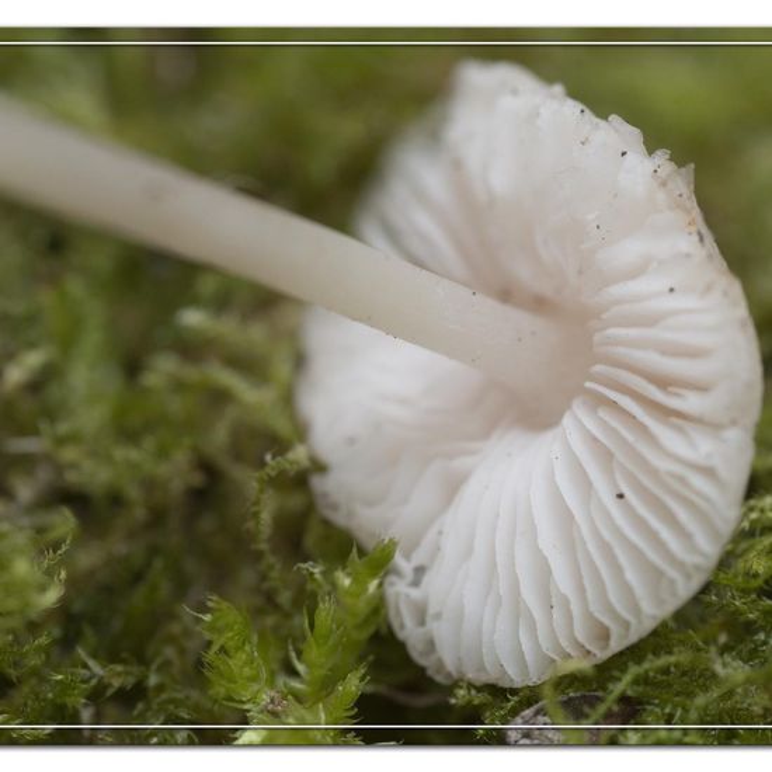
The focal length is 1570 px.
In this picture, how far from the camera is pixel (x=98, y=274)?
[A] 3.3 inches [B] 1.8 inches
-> A
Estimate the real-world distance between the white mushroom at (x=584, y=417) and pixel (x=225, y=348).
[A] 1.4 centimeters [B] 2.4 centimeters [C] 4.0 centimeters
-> B
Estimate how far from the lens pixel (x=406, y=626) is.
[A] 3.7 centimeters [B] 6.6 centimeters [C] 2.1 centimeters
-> B
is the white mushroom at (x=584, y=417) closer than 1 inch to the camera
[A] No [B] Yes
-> A
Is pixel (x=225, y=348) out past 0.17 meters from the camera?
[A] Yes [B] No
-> B
